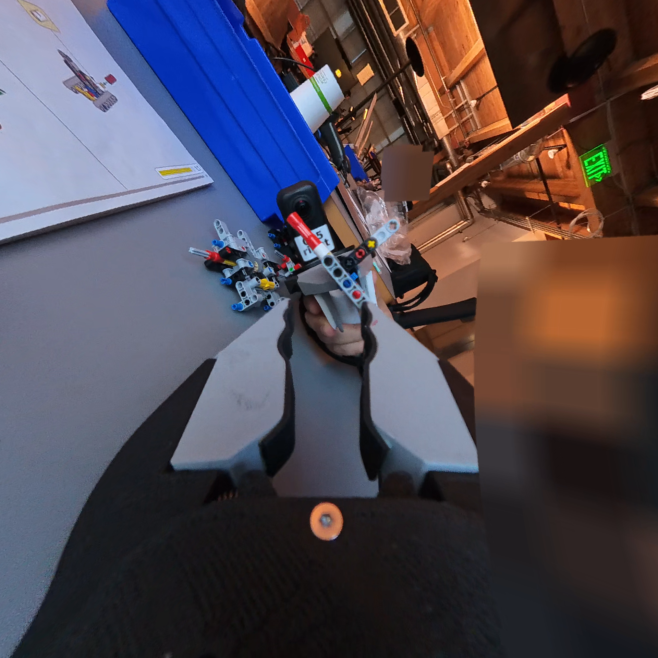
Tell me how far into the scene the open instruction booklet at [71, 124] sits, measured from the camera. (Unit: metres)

Estimated at 0.177 m.

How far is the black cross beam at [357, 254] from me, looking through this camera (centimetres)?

The black cross beam at [357, 254] sits about 15.9 cm away.

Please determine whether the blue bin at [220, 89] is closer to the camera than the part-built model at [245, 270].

no

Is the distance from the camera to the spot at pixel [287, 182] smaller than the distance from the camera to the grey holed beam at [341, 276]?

no

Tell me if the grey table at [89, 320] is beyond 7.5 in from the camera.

no

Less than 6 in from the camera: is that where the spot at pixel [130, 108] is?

no

